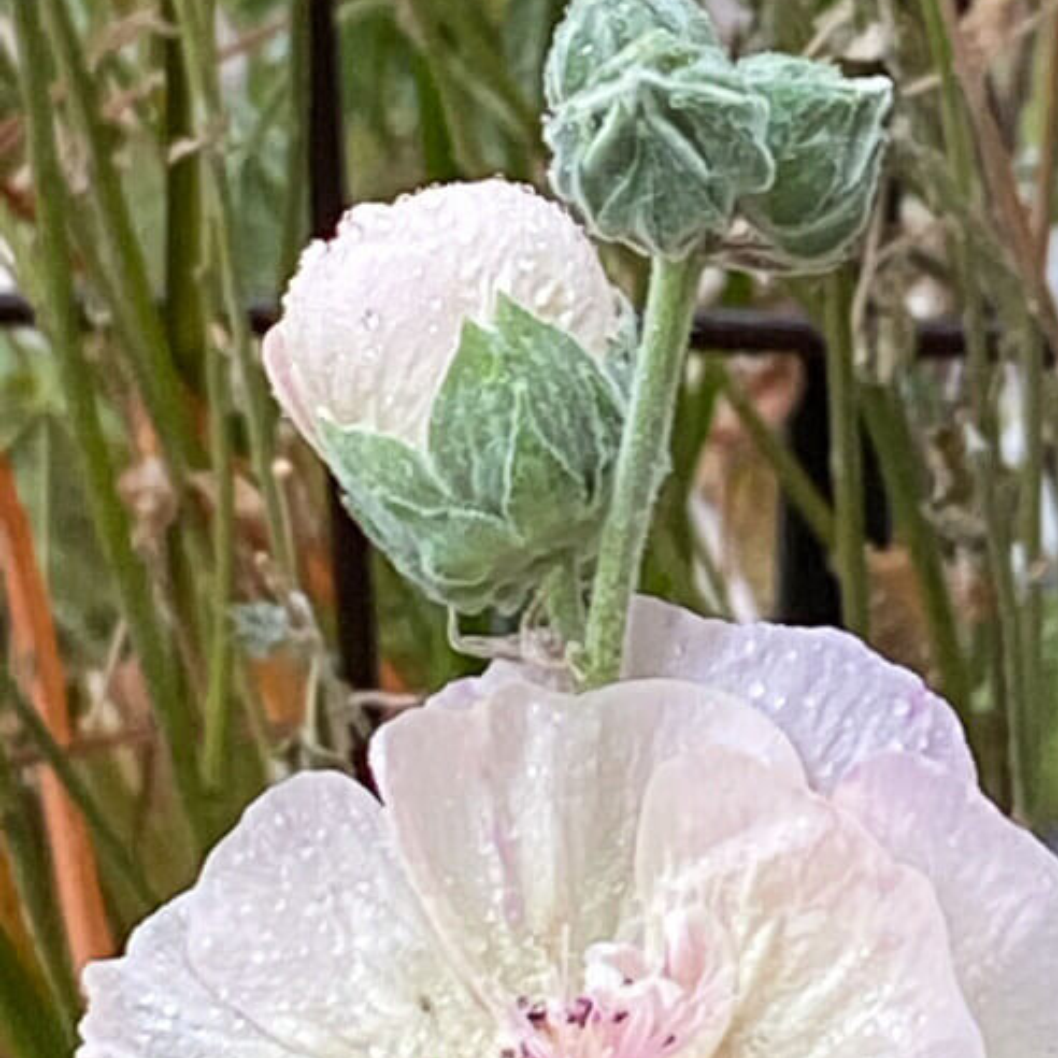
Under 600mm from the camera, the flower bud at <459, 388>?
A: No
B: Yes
B
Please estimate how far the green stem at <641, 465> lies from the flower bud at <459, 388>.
17mm.
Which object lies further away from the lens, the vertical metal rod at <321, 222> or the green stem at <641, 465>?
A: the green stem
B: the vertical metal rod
B
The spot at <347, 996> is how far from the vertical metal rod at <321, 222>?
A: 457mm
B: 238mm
B
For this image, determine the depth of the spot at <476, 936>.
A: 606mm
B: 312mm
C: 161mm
B
